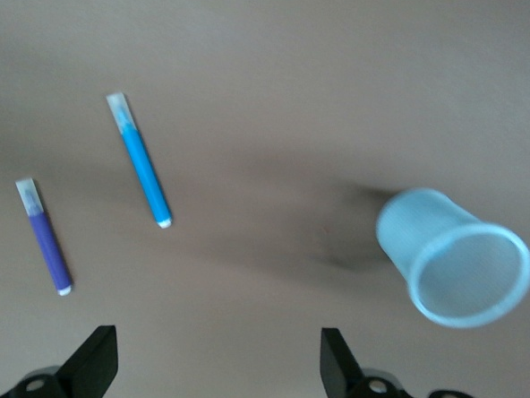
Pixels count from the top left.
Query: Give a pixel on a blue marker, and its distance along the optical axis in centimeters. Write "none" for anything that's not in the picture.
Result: (x=140, y=162), 33.1cm
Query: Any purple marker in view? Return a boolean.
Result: True
